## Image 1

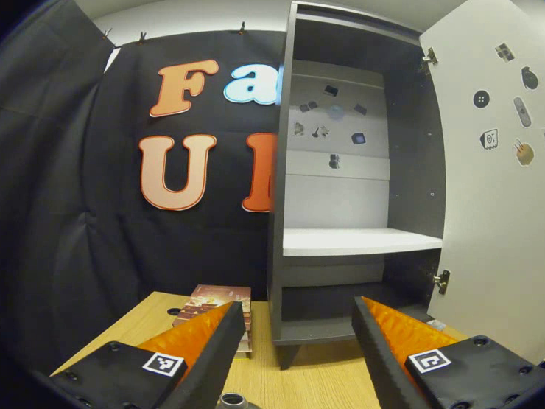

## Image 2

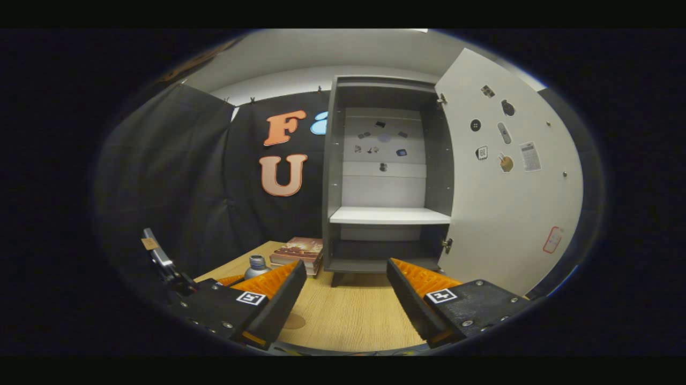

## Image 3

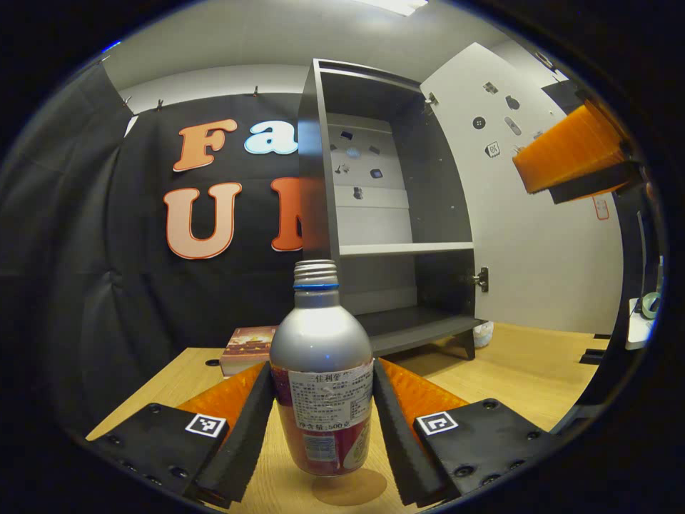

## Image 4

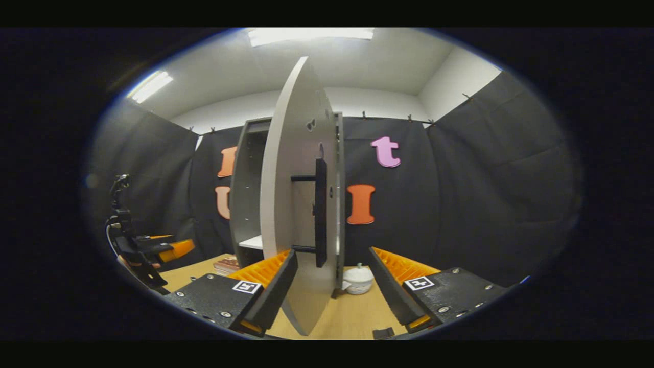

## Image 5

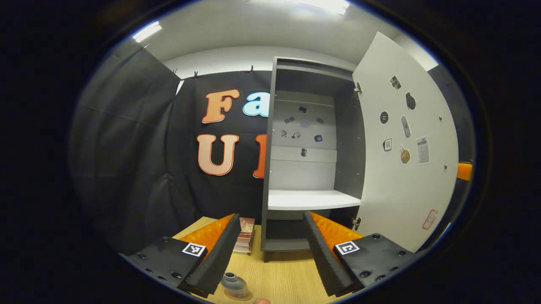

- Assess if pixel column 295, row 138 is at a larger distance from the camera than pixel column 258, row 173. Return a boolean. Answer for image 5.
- false
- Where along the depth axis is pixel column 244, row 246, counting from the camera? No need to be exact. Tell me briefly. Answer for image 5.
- Its depth is about 45 centimetres.
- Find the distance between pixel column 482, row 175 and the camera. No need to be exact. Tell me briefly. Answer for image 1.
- I'd estimate 30 centimetres.
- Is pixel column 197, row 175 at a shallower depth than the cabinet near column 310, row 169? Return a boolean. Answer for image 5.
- false
